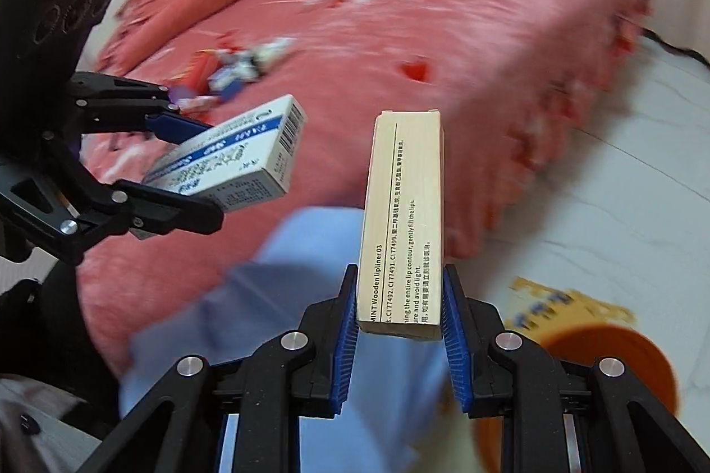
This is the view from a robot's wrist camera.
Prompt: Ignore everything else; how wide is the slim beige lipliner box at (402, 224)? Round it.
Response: approximately 0.03 m

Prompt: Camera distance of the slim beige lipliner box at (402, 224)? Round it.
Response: approximately 0.12 m

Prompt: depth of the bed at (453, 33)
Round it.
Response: approximately 0.45 m

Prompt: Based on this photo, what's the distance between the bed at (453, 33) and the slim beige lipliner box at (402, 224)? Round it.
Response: approximately 0.42 m

